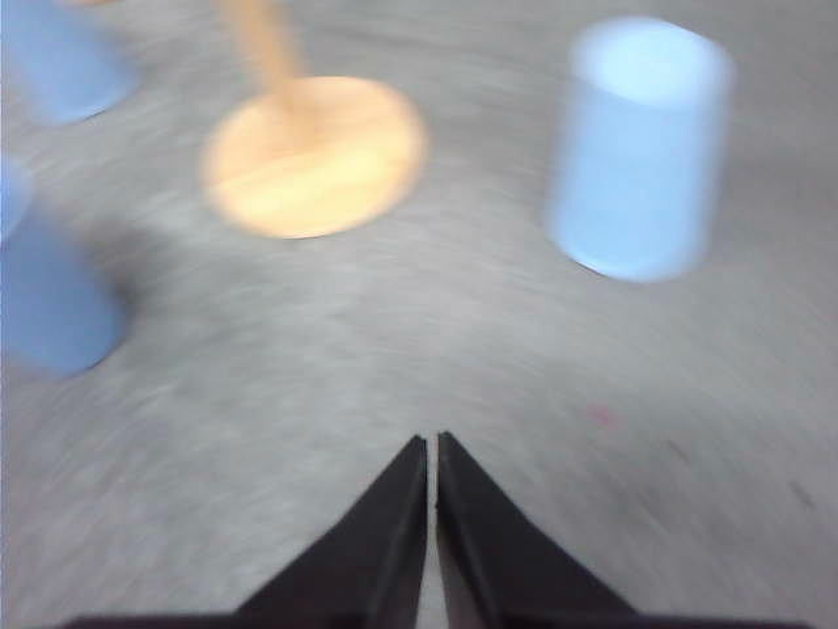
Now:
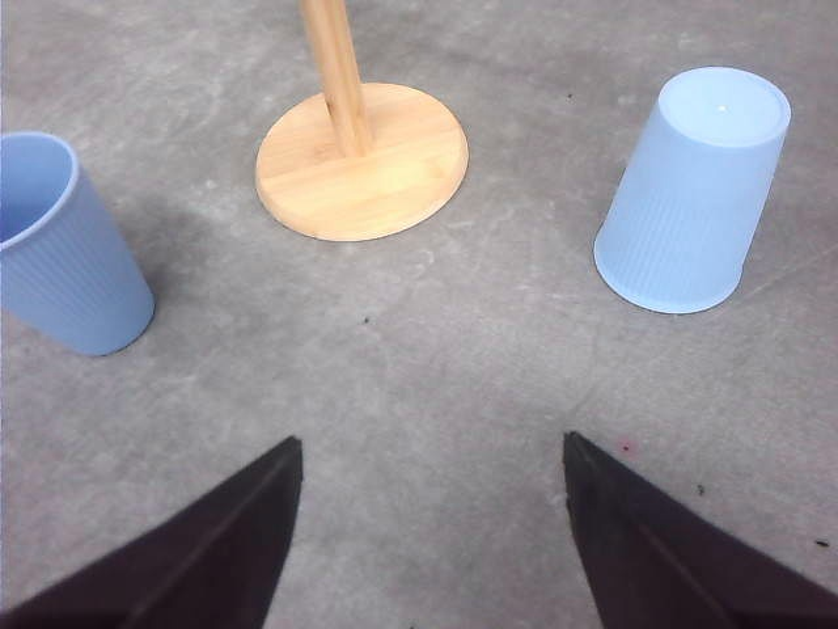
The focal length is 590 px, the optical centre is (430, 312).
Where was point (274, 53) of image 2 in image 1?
[222, 55]
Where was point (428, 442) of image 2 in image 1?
[406, 428]
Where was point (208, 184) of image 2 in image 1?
[167, 193]
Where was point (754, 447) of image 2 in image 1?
[724, 401]
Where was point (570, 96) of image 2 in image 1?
[521, 72]
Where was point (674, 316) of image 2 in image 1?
[638, 281]
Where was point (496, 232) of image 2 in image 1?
[458, 215]
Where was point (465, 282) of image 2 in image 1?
[431, 267]
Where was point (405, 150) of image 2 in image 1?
[360, 141]
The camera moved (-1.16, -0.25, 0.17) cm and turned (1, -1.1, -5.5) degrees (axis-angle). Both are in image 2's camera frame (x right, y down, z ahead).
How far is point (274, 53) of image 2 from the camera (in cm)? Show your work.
Same point in image 1: (222, 55)
Lens distortion: small
Corrected for the turn = (222, 55) rotated by (-1, 1.1, 5.5) degrees = (261, 51)
Shift in x = 261 - 274 = -13 px
Pixels from centre = 261 - 430 = -169 px
Depth = (focal length · move right - pixels from centre · move ahead) / shift = (590 · (-1.16) - (-169) · 0.17) / (-13) = (-684.4 - (-28.73)) / (-13) = -655.67 / (-13) = 50.4 cm
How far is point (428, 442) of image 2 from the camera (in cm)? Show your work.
Same point in image 1: (406, 428)
Lens distortion: small
Corrected for the turn = (406, 428) rotated by (-1, 1.1, 5.5) degrees = (406, 436)
Shift in x = 406 - 428 = -22 px
Pixels from centre = 406 - 430 = -24 px
Depth = (focal length · move right - pixels from centre · move ahead) / shift = (590 · (-1.16) - (-24) · 0.17) / (-22) = (-684.4 - (-4.08)) / (-22) = -680.32 / (-22) = 30.9 cm
